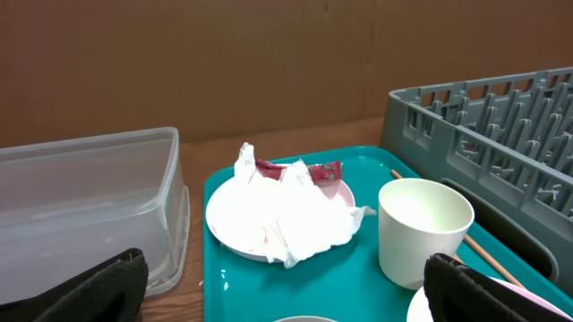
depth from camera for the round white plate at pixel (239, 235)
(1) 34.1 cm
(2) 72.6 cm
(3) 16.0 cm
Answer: 1
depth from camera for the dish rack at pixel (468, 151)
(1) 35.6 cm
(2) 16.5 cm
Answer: 1
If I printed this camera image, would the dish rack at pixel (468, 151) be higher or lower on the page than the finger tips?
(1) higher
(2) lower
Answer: 1
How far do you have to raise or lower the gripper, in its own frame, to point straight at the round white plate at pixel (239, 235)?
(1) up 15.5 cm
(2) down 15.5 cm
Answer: 2
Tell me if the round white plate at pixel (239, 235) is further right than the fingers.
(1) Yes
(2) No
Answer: 2
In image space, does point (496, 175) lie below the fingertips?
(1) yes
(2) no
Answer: 2
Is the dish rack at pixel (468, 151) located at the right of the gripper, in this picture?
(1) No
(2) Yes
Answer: 2
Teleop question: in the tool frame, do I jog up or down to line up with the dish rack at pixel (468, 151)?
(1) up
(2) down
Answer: 2
